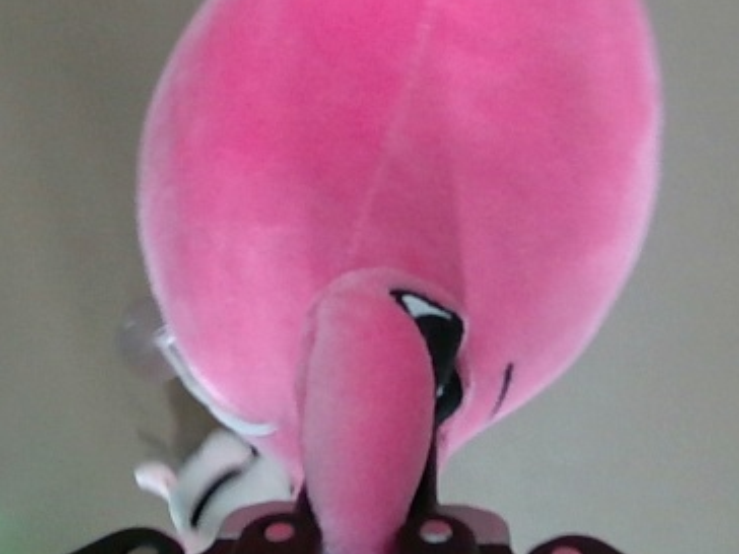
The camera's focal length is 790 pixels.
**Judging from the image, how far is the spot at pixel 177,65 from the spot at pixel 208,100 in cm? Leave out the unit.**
2.0

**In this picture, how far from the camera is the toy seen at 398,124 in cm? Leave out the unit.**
17.0

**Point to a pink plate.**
not in the image

